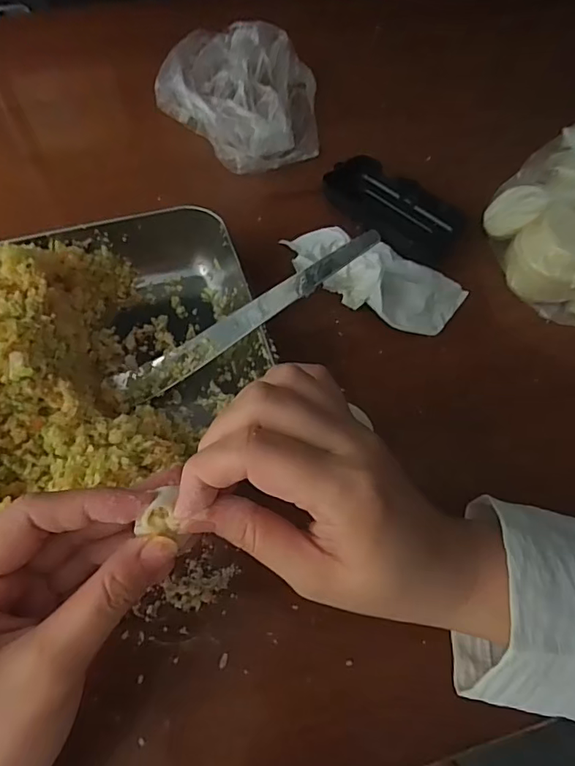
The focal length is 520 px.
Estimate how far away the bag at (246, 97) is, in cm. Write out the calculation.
Endpoints: (154, 93), (316, 93)
True size ~ 14.0 cm
Size in the image = 316 - 154 = 162 px
Distance from the camera = focal length * true size / size in the image = 520 * 14.0 / 162 = 44.9 cm
